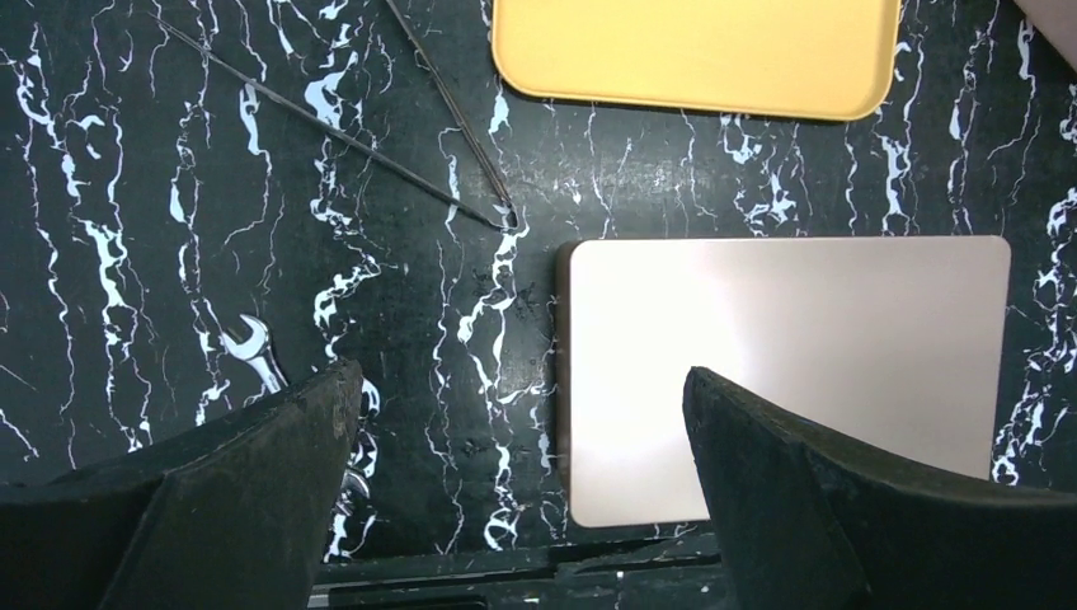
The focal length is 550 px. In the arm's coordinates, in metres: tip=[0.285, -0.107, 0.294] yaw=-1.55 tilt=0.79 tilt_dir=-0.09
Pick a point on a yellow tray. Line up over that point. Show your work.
Yellow tray: at (786, 57)
Where the gripper would land: (484, 298)
Offset right in the image ~ 0.232 m
Offset up in the image ~ 0.186 m
Image right, in the arm's axes = (cos(yaw), sin(yaw)) = (cos(-1.55), sin(-1.55)) = (0.021, -1.000)
Image up, in the arm's axes = (-sin(yaw), cos(yaw)) = (1.000, 0.021)
Move = offset right * image right + offset up * image up = 0.232 * (0.021, -1.000) + 0.186 * (1.000, 0.021) = (0.191, -0.228) m
New position = tip + move = (0.285, -0.107) + (0.191, -0.228) = (0.476, -0.335) m
Length of the move = sqrt(0.191**2 + (-0.228)**2) = 0.297 m
Lined up before moving (within 0.02 m)? 0.297 >= 0.02, so no
